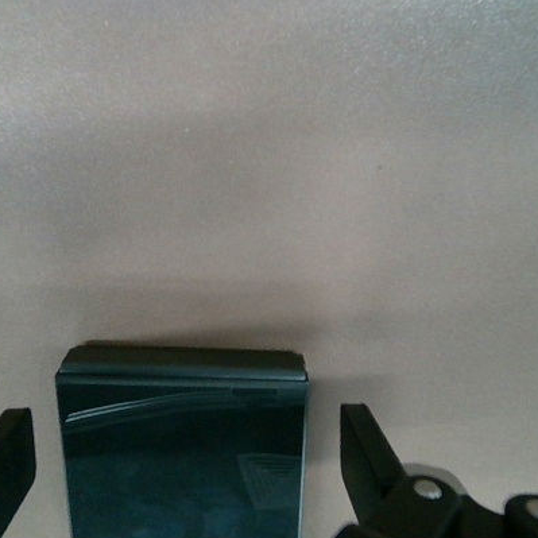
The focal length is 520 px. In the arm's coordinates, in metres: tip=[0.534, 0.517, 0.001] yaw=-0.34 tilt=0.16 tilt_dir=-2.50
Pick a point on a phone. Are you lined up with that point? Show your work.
Phone: pixel (182, 453)
Where the gripper would land: (187, 415)
Gap right in the image ≈ 0.001 m
Gap up in the image ≈ -0.001 m
Image right, in the arm's axes = (cos(yaw), sin(yaw)) = (cos(-0.34), sin(-0.34)) = (0.943, -0.333)
Image up, in the arm's axes = (-sin(yaw), cos(yaw)) = (0.333, 0.943)
Move = gap right * image right + gap up * image up = 0.001 * (0.943, -0.333) + (-0.001) * (0.333, 0.943) = (0.001, -0.001) m
Target = tip + move = (0.534, 0.517) + (0.001, -0.001) = (0.535, 0.516) m
Distance to move = sqrt(0.001^2 + (-0.001)^2) = 0.001 m
Lined up (within 0.02 m)? 0.001 < 0.02, so yes
